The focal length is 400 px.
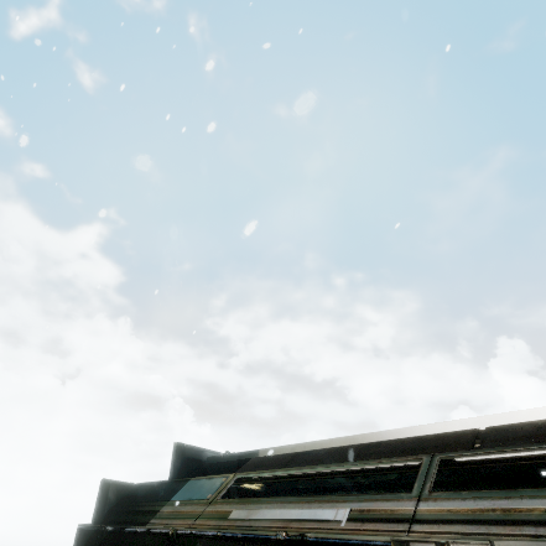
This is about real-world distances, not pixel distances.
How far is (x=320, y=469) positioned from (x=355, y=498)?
110 centimetres

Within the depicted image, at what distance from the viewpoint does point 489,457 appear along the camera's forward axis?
4967 mm

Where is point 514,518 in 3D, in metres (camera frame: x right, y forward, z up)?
(2.04, 3.67, -2.15)

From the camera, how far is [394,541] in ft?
12.6

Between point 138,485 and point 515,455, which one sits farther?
point 138,485

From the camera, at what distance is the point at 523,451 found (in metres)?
4.43

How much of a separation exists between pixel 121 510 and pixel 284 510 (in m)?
4.64

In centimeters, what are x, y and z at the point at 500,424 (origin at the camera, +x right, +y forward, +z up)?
(339, 648, -236)

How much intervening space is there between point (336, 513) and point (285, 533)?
652 mm

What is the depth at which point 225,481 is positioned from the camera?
6.97 metres

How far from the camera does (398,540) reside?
3.88 m

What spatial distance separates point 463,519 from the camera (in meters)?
3.89

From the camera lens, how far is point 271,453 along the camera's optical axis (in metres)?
9.22

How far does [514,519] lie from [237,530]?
3317 mm

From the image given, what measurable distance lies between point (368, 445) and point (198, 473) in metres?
4.68

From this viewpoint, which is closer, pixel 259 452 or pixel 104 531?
pixel 104 531

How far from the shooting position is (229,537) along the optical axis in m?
5.05

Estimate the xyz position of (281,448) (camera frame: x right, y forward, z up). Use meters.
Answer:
(0.11, 9.09, -4.10)

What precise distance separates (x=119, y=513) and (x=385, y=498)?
6047 mm

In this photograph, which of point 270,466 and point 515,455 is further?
point 270,466

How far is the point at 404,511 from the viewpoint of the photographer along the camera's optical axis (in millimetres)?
4312

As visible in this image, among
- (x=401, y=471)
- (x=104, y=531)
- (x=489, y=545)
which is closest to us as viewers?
(x=489, y=545)

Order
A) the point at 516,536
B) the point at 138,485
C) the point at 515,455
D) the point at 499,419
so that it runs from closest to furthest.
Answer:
the point at 516,536 < the point at 515,455 < the point at 499,419 < the point at 138,485
